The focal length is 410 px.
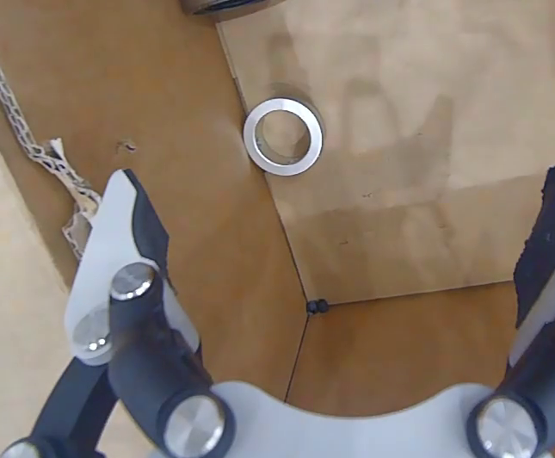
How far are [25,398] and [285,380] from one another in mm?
128

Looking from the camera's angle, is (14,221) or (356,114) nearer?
(14,221)

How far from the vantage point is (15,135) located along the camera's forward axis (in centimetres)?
12.8

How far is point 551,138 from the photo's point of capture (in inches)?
8.31

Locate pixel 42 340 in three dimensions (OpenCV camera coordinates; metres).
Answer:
(-0.074, 0.034, 0.152)

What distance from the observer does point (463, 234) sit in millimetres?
258

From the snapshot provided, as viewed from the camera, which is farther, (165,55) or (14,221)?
(165,55)

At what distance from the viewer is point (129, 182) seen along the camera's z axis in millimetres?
115

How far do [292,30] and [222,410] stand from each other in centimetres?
21.3

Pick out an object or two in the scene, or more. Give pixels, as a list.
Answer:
- small ring [283, 136]

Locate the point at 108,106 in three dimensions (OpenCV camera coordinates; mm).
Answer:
(-62, -44, 156)

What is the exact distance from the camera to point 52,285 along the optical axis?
141 mm

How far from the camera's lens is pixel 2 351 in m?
0.158

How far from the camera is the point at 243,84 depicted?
0.828 ft

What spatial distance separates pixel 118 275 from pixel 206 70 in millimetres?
159

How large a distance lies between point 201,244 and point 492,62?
0.180 metres

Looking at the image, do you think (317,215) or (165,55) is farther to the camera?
(317,215)

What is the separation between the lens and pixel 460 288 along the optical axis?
27.7 cm
